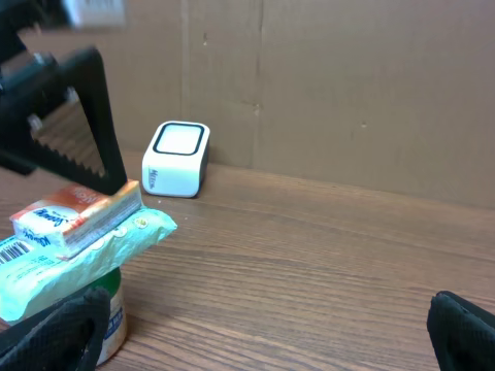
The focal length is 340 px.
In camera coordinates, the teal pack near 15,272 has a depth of 0.21 m.
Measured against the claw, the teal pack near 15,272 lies left.
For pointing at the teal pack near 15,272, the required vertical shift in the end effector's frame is down.
